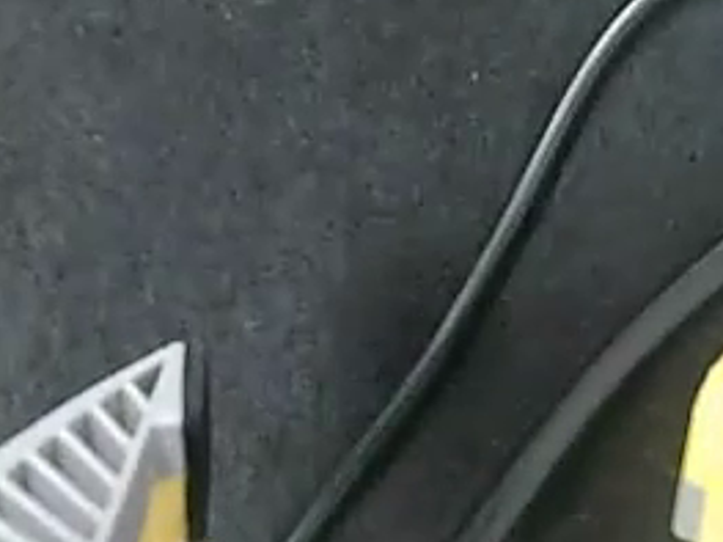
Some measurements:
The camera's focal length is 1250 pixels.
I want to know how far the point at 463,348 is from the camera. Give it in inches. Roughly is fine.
6
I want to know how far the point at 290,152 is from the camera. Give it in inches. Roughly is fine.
6
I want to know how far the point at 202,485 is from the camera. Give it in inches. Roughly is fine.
5
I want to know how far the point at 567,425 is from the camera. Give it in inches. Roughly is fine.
6
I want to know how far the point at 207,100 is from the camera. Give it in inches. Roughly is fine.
6
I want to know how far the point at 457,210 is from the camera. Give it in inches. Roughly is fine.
6
